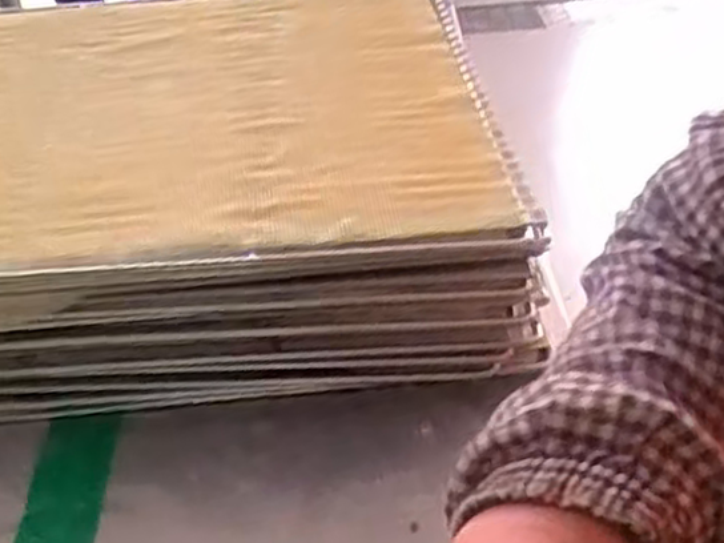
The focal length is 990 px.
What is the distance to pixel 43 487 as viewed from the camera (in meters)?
0.537

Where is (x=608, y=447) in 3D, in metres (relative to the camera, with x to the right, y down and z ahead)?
(0.072, 0.052, 0.299)

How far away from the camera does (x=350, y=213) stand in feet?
1.829

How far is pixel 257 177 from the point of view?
1.955 feet

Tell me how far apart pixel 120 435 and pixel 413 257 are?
20.3 centimetres

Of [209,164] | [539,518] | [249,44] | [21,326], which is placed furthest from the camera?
[249,44]

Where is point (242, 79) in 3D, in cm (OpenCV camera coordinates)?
(-8.7, -13.9, 70.9)

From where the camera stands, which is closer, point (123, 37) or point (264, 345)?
point (264, 345)

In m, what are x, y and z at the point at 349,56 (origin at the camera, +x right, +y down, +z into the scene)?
(-0.011, -0.160, 0.737)

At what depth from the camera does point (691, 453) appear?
30.0cm

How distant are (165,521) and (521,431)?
27.8 cm

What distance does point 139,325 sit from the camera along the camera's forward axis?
54.8 centimetres

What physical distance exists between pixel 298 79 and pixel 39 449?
31.4 cm

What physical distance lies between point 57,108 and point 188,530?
33.6cm

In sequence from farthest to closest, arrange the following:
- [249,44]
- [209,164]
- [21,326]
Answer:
[249,44] > [209,164] > [21,326]

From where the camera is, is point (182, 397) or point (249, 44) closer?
point (182, 397)

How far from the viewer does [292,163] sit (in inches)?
23.94

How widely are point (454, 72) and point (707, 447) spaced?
453 millimetres

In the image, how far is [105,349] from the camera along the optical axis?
1.816 ft

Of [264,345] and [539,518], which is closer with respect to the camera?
[539,518]

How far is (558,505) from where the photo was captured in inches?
11.10

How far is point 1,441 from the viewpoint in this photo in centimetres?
57.2

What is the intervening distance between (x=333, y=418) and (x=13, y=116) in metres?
0.316
